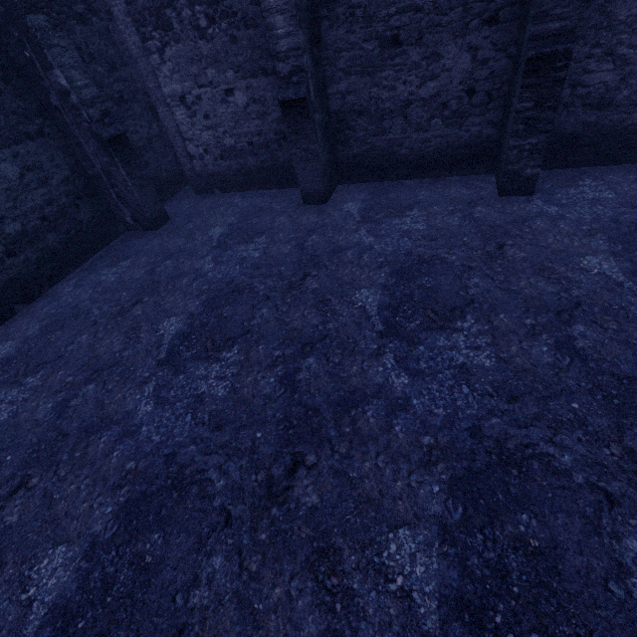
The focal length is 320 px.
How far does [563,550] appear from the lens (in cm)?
245

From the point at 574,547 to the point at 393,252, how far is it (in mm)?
4482

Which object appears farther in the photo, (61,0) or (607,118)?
(61,0)

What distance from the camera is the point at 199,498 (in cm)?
326

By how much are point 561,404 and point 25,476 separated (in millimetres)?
6118

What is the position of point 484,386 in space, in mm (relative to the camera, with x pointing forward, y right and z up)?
(3551, 1848, -760)

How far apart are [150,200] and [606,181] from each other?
33.3 feet

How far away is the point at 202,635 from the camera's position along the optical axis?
2490mm

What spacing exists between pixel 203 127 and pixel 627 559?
34.9 ft

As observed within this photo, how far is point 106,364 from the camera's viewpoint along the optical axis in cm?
502

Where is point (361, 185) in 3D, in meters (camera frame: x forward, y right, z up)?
(8.17, 1.11, 3.41)

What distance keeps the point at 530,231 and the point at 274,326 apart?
4.62 meters

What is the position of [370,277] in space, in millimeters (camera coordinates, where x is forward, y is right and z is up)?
(5359, 879, 695)

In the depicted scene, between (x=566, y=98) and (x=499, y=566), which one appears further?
(x=566, y=98)

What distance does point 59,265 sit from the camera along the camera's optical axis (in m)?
7.41

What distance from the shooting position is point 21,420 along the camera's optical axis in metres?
4.50

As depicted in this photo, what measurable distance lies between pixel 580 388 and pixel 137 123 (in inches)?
455

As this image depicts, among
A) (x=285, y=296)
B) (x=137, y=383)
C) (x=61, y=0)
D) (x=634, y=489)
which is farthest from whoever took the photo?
(x=61, y=0)

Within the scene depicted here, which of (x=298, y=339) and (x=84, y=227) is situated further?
(x=84, y=227)

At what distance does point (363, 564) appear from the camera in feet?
8.59

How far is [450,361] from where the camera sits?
12.7 ft

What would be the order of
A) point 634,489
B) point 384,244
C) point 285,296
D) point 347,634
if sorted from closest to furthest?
point 347,634
point 634,489
point 285,296
point 384,244

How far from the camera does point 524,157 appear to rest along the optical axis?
19.2ft
